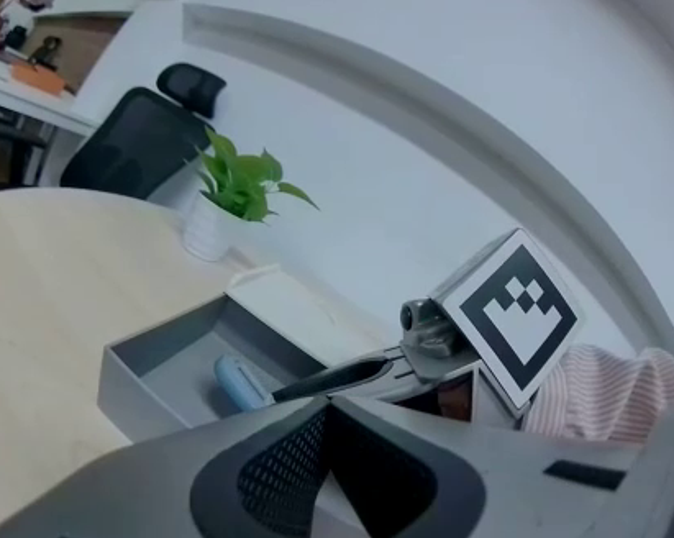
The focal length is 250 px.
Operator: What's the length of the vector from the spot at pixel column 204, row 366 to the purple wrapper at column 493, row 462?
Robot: I don't see the purple wrapper anywhere in the frame.
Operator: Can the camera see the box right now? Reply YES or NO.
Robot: YES
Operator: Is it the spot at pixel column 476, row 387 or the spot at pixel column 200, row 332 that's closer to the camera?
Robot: The spot at pixel column 476, row 387
